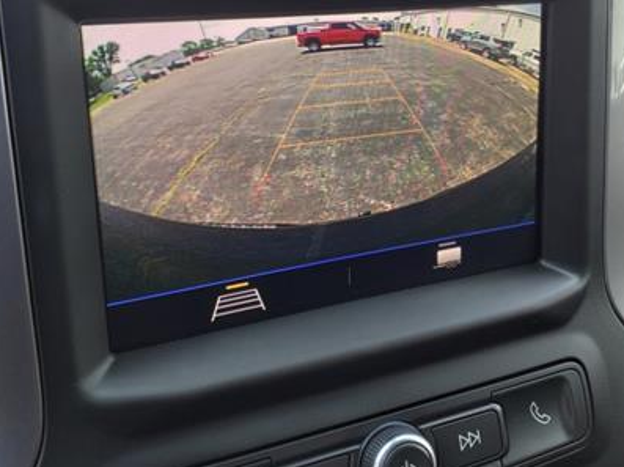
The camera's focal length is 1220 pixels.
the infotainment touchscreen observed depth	40.3 cm
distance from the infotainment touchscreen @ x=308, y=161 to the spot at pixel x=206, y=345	6.9 cm
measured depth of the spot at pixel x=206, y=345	39.5 cm
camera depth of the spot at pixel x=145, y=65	37.3 cm
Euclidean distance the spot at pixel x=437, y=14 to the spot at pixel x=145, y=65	10.5 cm
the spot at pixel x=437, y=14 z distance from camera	41.7 cm
